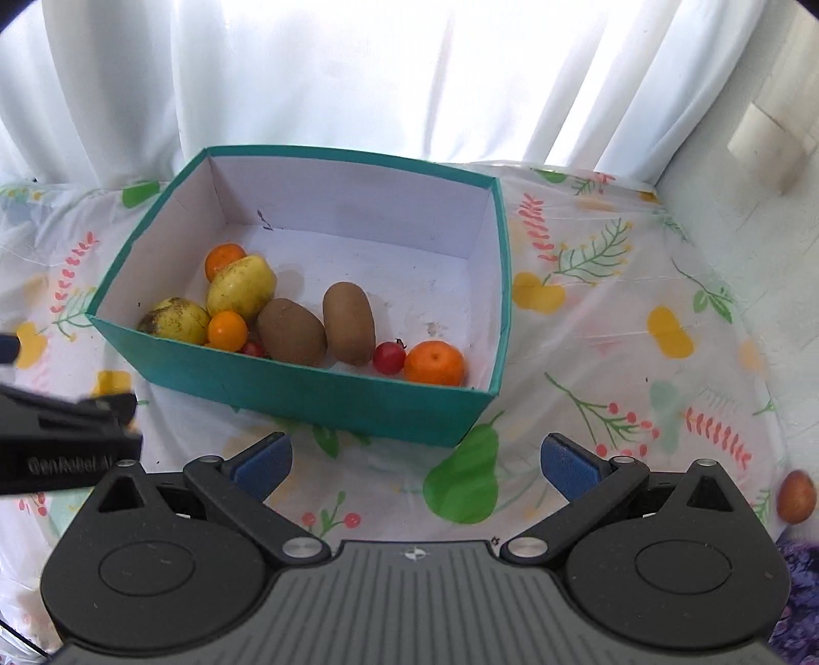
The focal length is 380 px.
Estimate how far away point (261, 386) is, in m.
0.233
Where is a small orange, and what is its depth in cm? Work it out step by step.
Position in the image: (436, 363)
Opposite edges: (406, 359), (465, 365)
Size in the image = √((465 - 406)² + (365 - 359)²) = 59 px
Actual size ≈ 4.6 cm
Depth = focal length · actual size / size in the image = 380 · 4.6 / 59 = 29.6 cm
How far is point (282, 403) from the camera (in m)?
0.258
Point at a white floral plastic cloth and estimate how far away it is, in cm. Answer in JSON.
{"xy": [632, 354], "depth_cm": 36.5}
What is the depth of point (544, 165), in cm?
50.2
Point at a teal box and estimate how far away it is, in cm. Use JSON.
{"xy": [416, 231], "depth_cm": 37.6}
